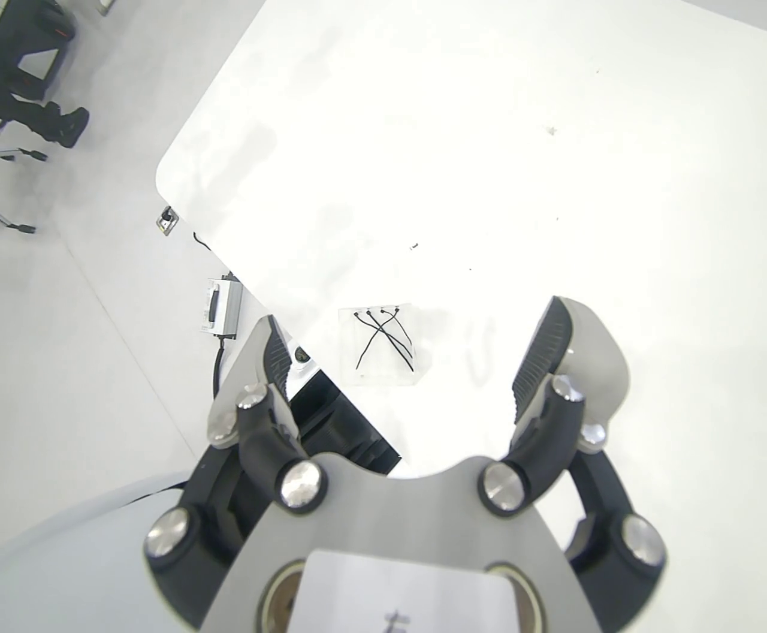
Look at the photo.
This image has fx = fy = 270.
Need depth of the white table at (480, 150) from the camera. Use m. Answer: 0.335 m.
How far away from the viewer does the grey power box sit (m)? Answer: 1.187 m.
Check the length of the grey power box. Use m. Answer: 0.277 m.
